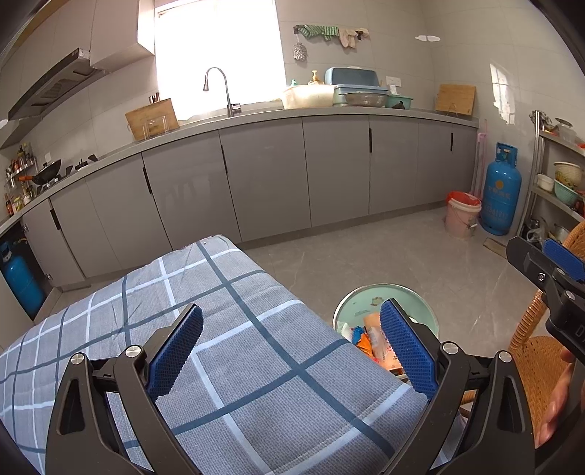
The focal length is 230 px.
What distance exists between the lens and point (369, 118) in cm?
111.8

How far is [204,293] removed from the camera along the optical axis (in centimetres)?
37.3

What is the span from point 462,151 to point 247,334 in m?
2.017

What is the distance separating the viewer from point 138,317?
319 millimetres

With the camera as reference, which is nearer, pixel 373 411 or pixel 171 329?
pixel 171 329

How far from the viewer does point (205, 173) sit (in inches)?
41.90

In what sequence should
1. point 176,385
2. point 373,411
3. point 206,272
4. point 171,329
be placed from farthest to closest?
point 206,272 → point 176,385 → point 373,411 → point 171,329

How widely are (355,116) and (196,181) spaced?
0.926 meters

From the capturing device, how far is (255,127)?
101.7cm

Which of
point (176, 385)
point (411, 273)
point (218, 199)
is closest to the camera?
point (176, 385)

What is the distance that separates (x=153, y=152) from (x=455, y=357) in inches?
49.18

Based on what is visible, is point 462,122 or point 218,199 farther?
point 462,122

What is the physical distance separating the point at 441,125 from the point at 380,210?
0.826m

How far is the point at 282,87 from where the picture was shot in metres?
1.407

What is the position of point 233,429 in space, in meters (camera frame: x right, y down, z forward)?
(-0.063, 0.208, 0.174)

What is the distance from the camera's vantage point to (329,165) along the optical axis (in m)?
1.212

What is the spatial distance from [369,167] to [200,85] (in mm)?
1293

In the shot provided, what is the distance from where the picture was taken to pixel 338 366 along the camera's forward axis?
23.7cm

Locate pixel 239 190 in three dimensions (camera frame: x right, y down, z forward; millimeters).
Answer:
(-279, -250, 1155)

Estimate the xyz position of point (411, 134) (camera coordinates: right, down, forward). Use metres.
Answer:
(0.779, -0.672, 1.224)

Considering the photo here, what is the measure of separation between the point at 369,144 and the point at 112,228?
159.8 cm

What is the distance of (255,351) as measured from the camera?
27.0cm
